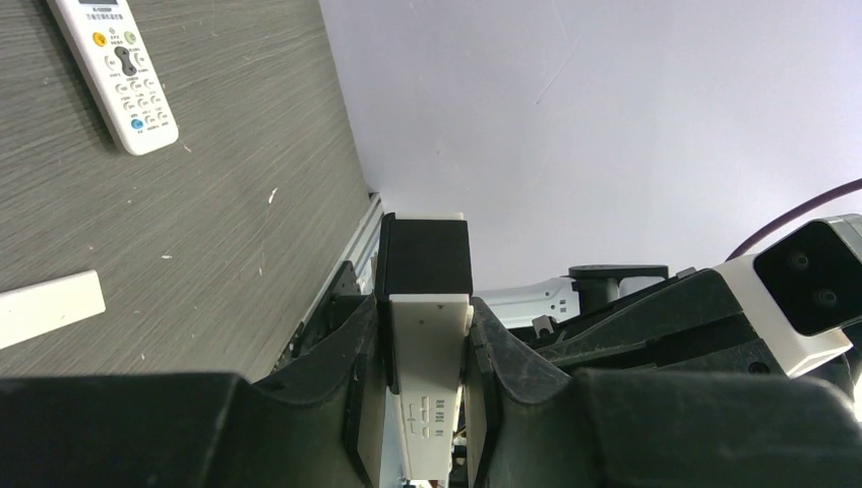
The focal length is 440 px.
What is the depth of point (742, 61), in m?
0.645
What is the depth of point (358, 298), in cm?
60.4
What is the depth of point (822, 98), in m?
0.655
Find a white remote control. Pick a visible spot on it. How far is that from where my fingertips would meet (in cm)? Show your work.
Where the fingertips would meet: pixel (421, 299), depth ≈ 14.9 cm
White remote control: pixel (97, 20), depth ≈ 27.4 cm
Ahead = object depth − fingertip depth = 27.4 − 14.9 = 12.5 cm
Right of the fingertips ≈ -20.8 cm
Down from the fingertips ≈ -16.0 cm
Straight-line distance = √(ahead² + right² + down²) = √(12.5² + (-20.8)² + (-16.0)²) = 29.1 cm
